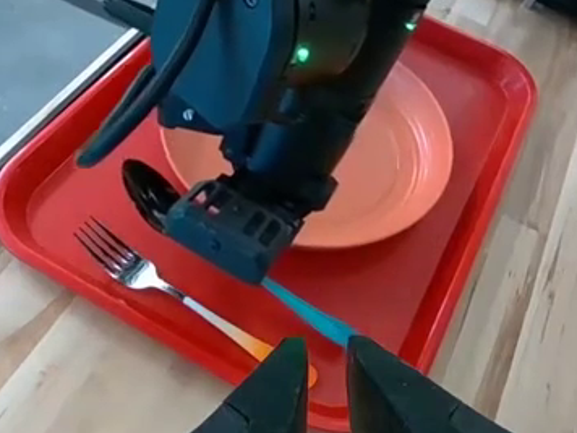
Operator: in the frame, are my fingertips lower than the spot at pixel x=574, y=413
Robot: No.
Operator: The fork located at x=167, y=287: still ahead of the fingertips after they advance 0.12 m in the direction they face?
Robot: Yes.
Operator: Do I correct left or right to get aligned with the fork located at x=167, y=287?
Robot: Left.
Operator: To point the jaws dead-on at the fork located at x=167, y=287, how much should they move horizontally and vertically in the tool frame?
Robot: 0.098 m left and 0.090 m down.
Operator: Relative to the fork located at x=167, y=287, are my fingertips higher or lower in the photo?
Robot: Lower.
